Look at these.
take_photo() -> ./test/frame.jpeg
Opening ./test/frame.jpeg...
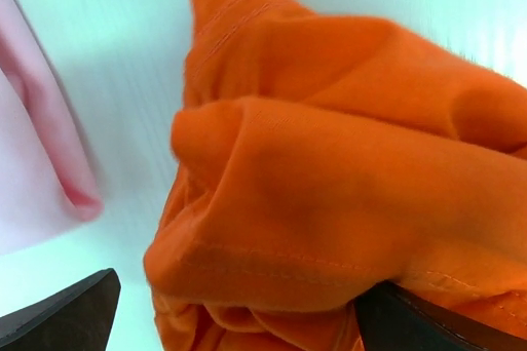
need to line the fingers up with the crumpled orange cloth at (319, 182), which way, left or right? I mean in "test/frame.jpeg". right
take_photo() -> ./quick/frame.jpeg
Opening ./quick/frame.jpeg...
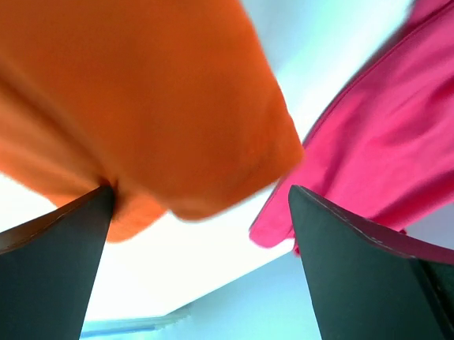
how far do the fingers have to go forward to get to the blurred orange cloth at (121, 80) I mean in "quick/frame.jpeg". about 1.5 centimetres
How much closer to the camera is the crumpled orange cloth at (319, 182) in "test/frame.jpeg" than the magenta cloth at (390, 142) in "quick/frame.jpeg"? 9.2 centimetres
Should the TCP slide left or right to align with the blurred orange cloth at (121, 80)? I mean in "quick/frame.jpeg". left
